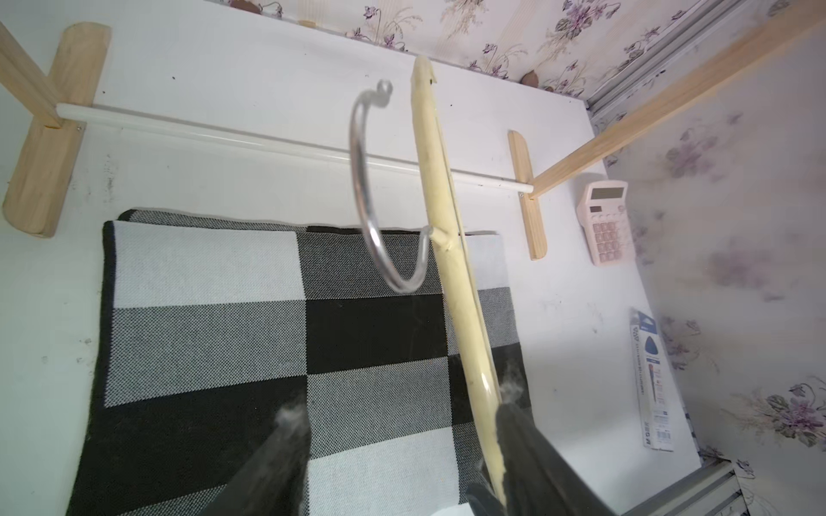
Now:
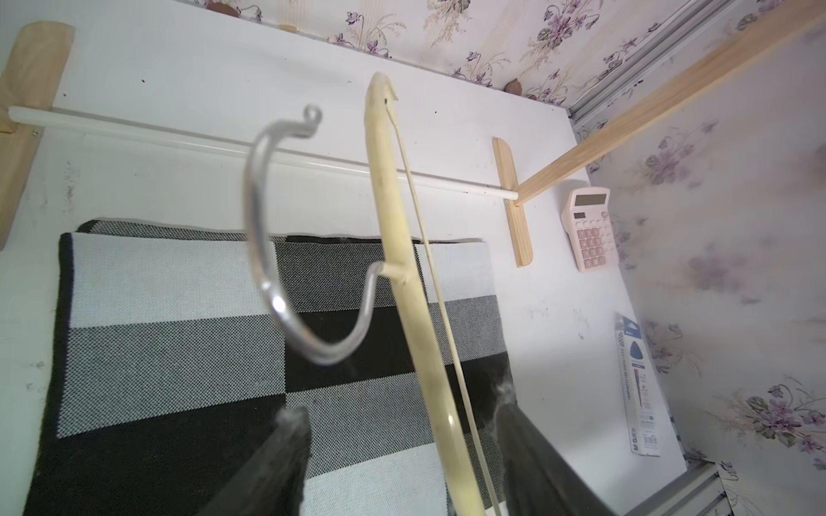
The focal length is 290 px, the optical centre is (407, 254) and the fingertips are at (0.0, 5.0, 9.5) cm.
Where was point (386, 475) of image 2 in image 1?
[401, 455]
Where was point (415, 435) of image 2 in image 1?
[428, 419]
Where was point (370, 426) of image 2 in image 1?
[386, 409]
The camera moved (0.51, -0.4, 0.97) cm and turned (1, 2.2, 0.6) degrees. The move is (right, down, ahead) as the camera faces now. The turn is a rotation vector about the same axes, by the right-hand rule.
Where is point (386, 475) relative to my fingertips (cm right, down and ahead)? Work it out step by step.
Same point in image 1: (401, 455)
Lens distortion: small, but non-square pixels can throw off triangulation
Estimated depth ≈ 29.9 cm
Right of the camera ≈ -2.2 cm
Down from the camera ≈ 21.3 cm
Offset = (right, down, depth) - fingertips = (-2.2, 21.3, 29.9) - (0.0, 5.0, 9.5) = (-2.2, 16.3, 20.4) cm
Is that point where the fingertips would close? no
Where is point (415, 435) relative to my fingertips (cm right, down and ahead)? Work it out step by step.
Same point in image 1: (428, 419)
Lens distortion: small, but non-square pixels can throw off triangulation
Estimated depth ≈ 32.2 cm
Right of the camera ≈ 0.9 cm
Down from the camera ≈ 18.8 cm
Offset = (right, down, depth) - fingertips = (0.9, 18.8, 32.2) - (0.0, 5.0, 9.5) = (0.9, 13.8, 22.7) cm
Is that point where the fingertips would close? no
